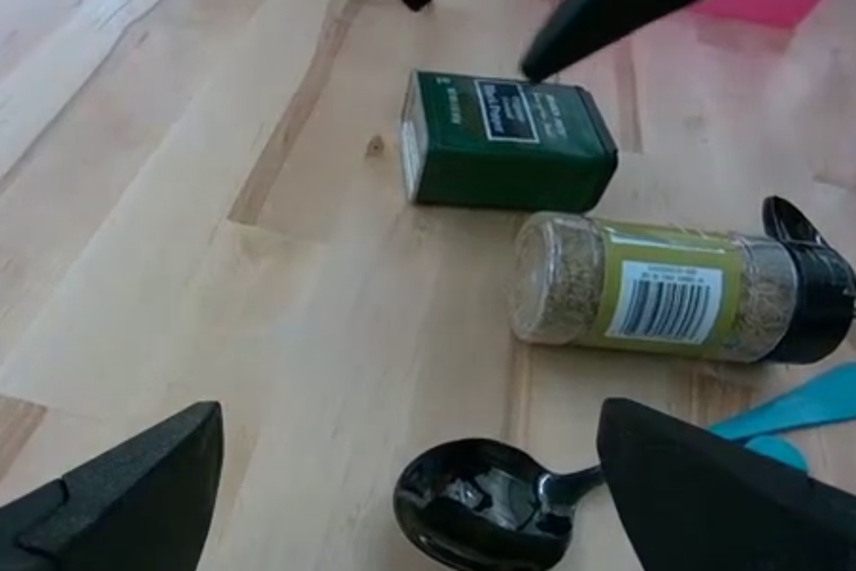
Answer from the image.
How far ahead of the fingertips, along the approach axis, is the box located at 507,138, in centimetres? Reply in plain English.
Around 15.7 centimetres to go.
What's the planar correction from the current tool axis to the box located at 507,138, in centimetres? Reply in plain English.
Go 4.9 centimetres to the right and 3.9 centimetres up.
